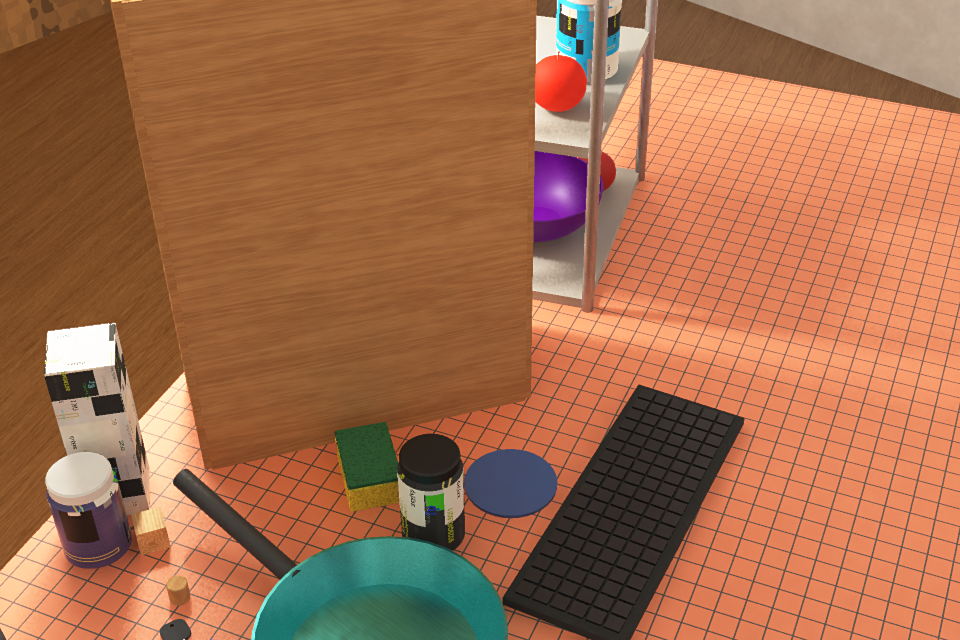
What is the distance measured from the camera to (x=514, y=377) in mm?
1525

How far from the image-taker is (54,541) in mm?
1389

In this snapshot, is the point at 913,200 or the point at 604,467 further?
the point at 913,200

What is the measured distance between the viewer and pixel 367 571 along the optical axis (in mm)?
1329

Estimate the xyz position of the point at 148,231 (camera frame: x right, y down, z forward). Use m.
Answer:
(-0.841, -0.225, 3.353)

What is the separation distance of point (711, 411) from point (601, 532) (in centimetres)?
23.0

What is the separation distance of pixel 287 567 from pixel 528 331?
0.389 m

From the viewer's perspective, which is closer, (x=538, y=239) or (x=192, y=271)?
(x=192, y=271)

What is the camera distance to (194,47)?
1167 millimetres

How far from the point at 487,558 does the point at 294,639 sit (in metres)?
0.215

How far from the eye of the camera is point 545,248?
5.805ft

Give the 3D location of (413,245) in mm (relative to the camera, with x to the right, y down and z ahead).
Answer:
(-69, -77, 1369)

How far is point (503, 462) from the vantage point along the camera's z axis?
1467 millimetres

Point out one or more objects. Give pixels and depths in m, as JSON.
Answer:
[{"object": "coaster", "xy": [510, 483], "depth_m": 1.441}, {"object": "cube", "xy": [150, 531], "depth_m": 1.357}]

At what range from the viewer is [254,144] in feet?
4.076

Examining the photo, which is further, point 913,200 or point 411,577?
point 913,200

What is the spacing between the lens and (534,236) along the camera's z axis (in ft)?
5.679

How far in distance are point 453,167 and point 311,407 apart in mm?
324
